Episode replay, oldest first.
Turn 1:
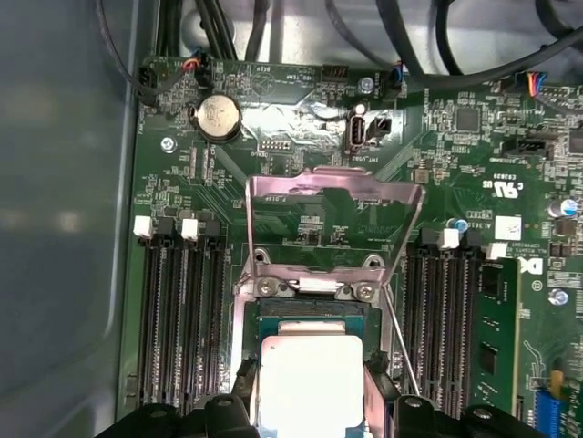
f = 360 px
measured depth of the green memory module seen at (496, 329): 154mm
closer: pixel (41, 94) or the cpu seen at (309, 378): pixel (41, 94)
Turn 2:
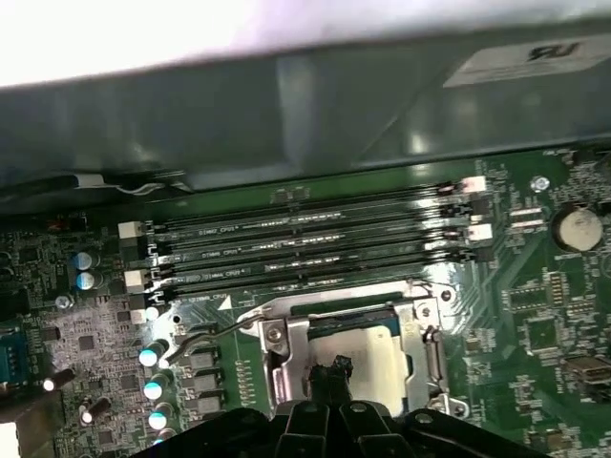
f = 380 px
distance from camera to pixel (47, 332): 173mm
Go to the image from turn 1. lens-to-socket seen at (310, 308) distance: 158mm
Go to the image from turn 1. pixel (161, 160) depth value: 175mm
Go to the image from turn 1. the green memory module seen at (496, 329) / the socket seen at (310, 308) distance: 81mm
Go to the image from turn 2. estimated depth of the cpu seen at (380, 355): 171mm
